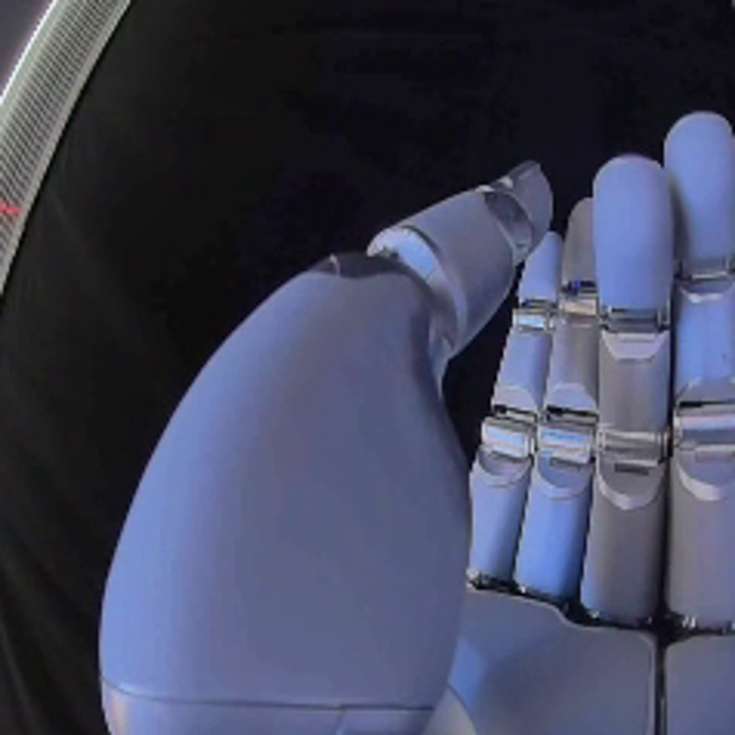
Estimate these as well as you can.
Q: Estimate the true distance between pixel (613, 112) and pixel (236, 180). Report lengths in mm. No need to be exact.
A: 730
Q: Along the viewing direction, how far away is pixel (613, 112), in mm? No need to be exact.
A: 626
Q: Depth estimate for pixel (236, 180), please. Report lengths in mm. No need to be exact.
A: 799
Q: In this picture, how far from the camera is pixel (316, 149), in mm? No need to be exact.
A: 762
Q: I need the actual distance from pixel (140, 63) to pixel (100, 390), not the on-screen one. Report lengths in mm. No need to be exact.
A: 732
